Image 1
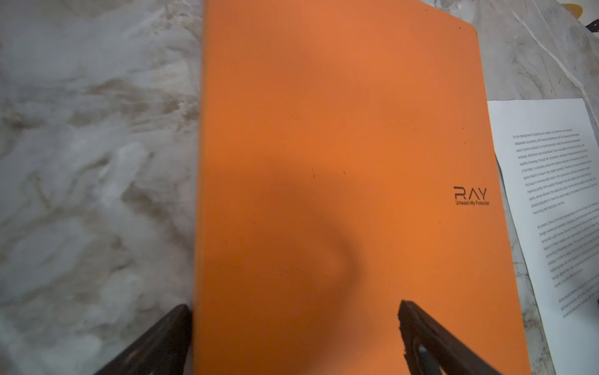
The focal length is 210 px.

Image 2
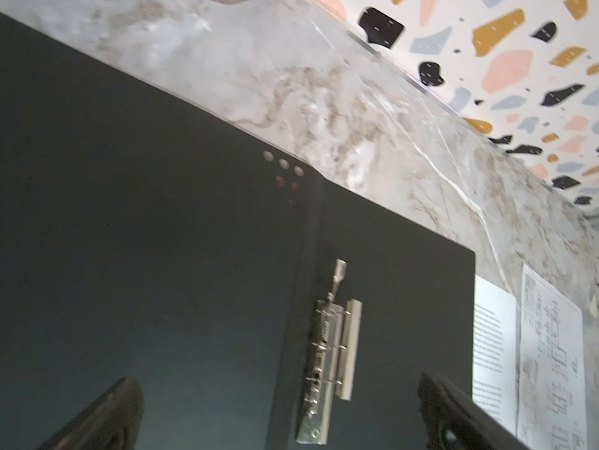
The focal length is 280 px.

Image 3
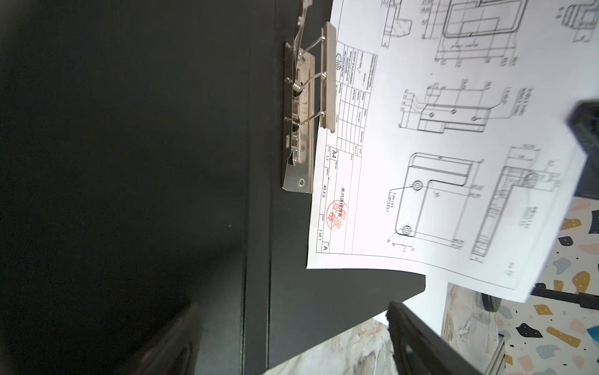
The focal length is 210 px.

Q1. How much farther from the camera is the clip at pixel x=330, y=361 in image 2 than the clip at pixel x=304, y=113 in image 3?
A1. 74mm

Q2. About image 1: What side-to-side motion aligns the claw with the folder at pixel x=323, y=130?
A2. right by 17mm

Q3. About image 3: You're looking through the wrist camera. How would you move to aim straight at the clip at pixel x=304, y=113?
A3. right by 8mm, up by 71mm

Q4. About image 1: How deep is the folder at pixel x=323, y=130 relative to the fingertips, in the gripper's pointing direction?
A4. around 60mm

